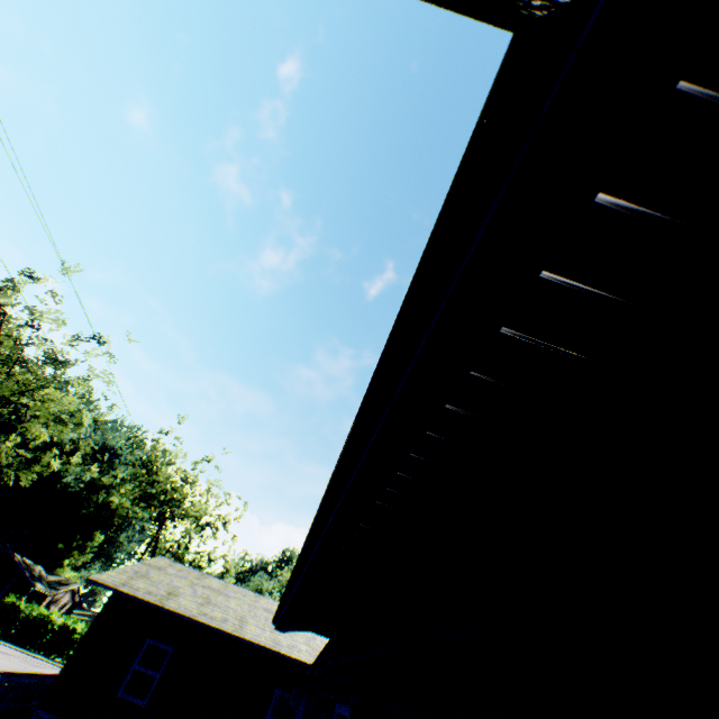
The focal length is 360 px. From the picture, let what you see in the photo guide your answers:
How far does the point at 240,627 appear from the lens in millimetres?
13539

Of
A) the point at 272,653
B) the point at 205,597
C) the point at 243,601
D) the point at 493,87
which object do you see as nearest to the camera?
the point at 493,87

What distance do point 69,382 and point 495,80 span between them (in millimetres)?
37944

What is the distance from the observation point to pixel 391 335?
1387 millimetres

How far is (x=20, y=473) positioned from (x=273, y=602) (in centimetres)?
2714

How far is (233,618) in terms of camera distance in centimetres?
1414

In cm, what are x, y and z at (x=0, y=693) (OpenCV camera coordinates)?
(-1381, 1286, 1384)

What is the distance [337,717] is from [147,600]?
11.0 meters

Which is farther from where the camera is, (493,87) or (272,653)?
(272,653)

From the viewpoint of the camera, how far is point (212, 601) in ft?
49.8

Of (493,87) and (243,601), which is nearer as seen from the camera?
(493,87)

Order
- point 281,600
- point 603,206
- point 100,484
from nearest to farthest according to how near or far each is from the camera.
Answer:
point 603,206, point 281,600, point 100,484

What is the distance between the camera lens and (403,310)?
4.23ft

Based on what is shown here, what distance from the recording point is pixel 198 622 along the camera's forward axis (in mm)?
12812

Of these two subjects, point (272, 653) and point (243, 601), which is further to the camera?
point (243, 601)

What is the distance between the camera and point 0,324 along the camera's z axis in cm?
2859

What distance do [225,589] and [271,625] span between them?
383 cm

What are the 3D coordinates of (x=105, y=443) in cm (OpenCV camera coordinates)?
(-5233, 1721, 7394)

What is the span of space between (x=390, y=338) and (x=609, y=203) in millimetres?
775

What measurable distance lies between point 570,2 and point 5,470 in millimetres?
41492

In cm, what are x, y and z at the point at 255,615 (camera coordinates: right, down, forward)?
(-448, 1103, 1551)

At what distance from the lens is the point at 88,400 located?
1534 inches

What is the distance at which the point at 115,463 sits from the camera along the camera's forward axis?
237 feet
